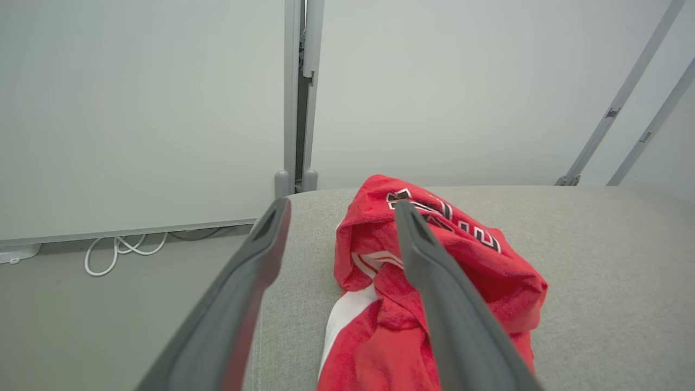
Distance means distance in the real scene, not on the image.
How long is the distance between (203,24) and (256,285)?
60.5 cm

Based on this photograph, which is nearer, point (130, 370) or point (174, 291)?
point (130, 370)

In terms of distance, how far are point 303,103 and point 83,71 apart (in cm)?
43.3

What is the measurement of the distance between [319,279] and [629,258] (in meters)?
0.489

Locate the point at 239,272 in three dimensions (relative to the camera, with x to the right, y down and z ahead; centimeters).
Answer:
(-3.0, 2.3, 7.5)

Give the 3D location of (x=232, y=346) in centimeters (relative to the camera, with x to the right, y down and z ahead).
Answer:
(-2.6, 3.6, 6.1)

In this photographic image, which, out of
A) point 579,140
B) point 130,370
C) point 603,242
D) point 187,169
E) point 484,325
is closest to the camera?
point 484,325

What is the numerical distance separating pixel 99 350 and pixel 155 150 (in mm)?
444

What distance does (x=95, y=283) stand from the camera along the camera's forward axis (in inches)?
25.42

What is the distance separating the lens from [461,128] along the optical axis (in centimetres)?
80.5

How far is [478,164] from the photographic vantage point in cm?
91.6

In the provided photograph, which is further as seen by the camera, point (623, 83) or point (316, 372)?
point (623, 83)

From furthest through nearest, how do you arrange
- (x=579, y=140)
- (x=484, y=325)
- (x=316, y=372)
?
(x=579, y=140) > (x=316, y=372) > (x=484, y=325)

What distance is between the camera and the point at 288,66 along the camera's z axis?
591 mm

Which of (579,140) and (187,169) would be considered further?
(579,140)

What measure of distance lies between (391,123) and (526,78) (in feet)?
1.384

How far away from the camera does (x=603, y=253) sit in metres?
0.399

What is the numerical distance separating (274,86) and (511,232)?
55.7 centimetres

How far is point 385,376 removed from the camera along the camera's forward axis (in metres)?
0.177

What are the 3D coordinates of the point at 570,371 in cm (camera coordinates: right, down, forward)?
(22.0, 17.5, 24.5)

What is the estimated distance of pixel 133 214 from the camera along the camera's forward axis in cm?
68.2

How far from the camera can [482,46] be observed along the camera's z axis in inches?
26.14

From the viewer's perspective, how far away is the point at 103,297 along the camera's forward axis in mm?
620
